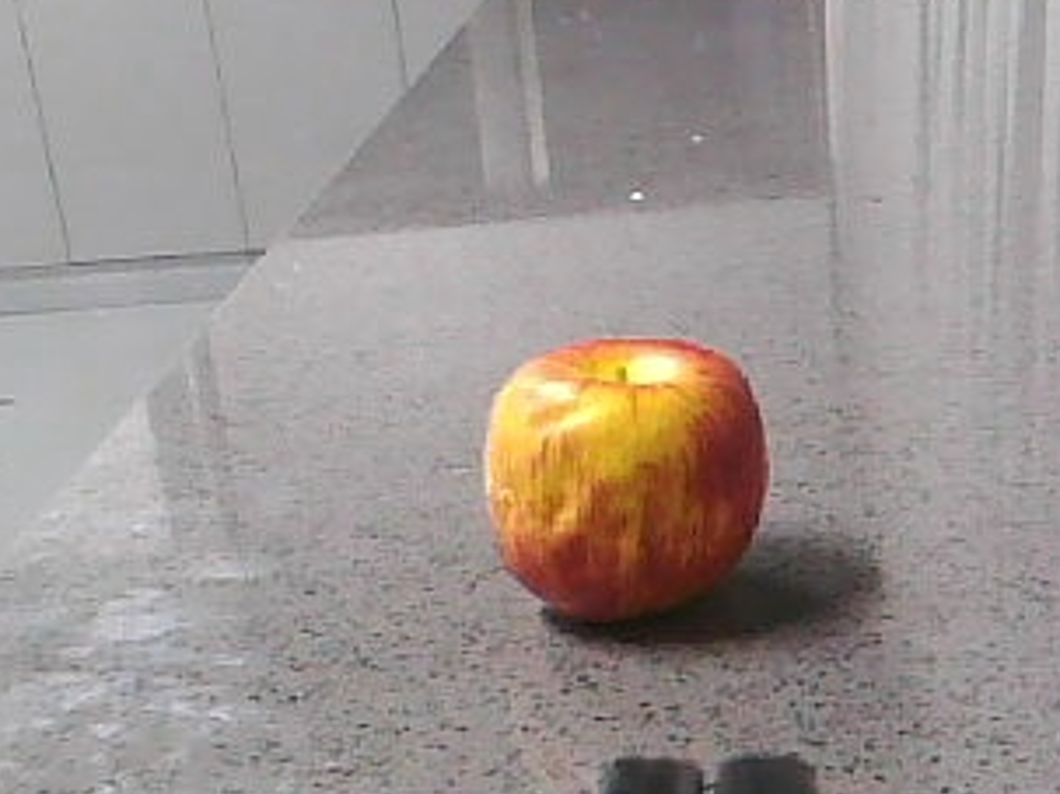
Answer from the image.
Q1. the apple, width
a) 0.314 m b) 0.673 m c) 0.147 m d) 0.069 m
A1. d)

